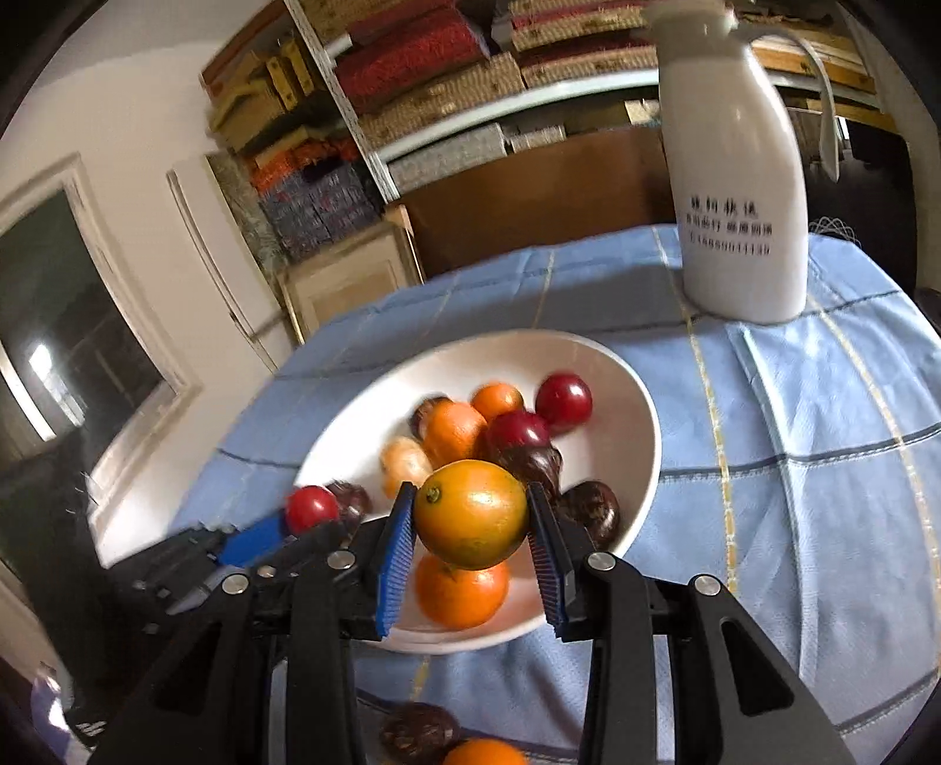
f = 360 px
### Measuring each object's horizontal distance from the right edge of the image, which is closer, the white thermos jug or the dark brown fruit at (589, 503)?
the white thermos jug

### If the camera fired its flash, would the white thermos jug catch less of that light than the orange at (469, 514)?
yes

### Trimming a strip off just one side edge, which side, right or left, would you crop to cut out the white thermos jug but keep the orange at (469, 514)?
right

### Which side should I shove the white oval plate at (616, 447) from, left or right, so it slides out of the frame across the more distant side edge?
right

